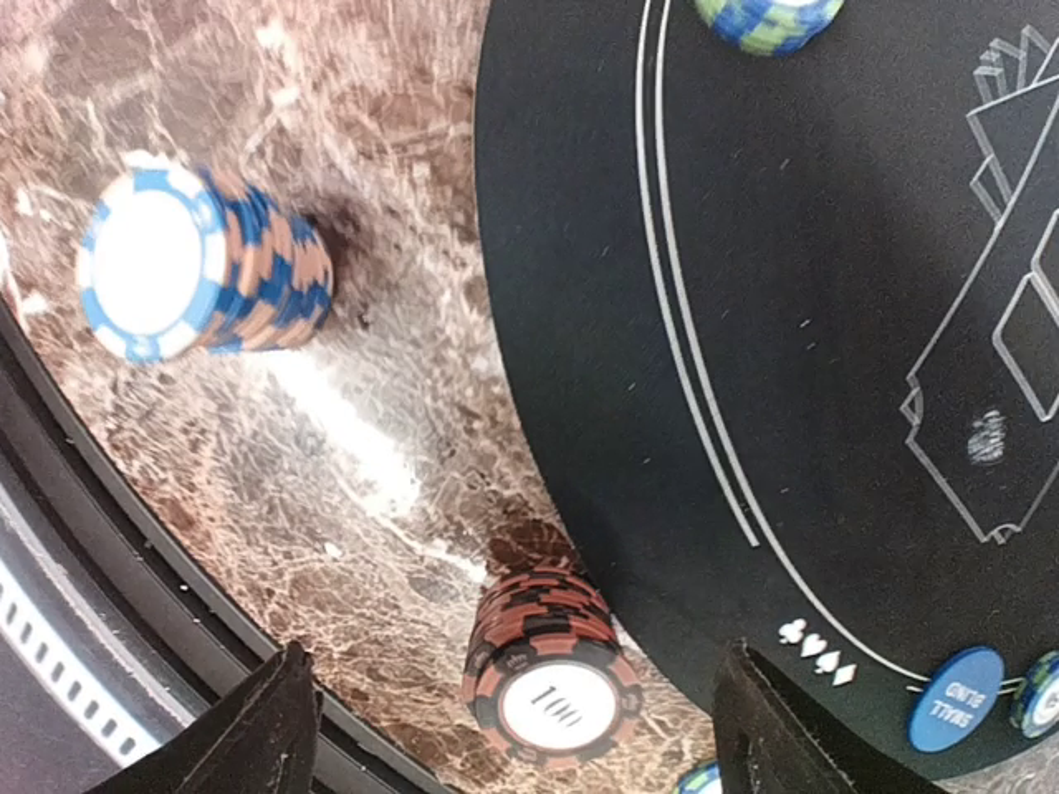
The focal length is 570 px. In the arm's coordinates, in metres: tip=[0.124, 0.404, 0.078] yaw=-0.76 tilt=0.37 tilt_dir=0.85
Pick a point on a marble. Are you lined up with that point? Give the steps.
Marble: at (348, 478)
Spot straight below the gripper: (518, 621)
Gap right in the image ~ -0.049 m
Gap up in the image ~ 0.024 m
Image right, in the arm's axes = (cos(yaw), sin(yaw)) = (cos(-0.76), sin(-0.76)) = (0.725, -0.689)
Image up, in the arm's axes = (-sin(yaw), cos(yaw)) = (0.689, 0.725)
Move = gap right * image right + gap up * image up = -0.049 * (0.725, -0.689) + 0.024 * (0.689, 0.725) = (-0.019, 0.051) m
Target = tip + move = (0.124, 0.404) + (-0.019, 0.051) = (0.105, 0.455) m
Distance to move = sqrt((-0.019)**2 + 0.051**2) = 0.054 m
Lined up (within 0.02 m)? 0.054 >= 0.02, so no
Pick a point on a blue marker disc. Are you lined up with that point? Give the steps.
Blue marker disc: at (153, 257)
Spot straight below the gripper: (518, 621)
Gap right in the image ~ -0.070 m
Gap up in the image ~ 0.080 m
Image right, in the arm's axes = (cos(yaw), sin(yaw)) = (cos(-0.76), sin(-0.76)) = (0.725, -0.689)
Image up, in the arm's axes = (-sin(yaw), cos(yaw)) = (0.689, 0.725)
Move = gap right * image right + gap up * image up = -0.070 * (0.725, -0.689) + 0.080 * (0.689, 0.725) = (0.004, 0.106) m
Target = tip + move = (0.124, 0.404) + (0.004, 0.106) = (0.128, 0.510) m
Distance to move = sqrt(0.004**2 + 0.106**2) = 0.106 m
Lined up (within 0.02 m)? 0.106 >= 0.02, so no
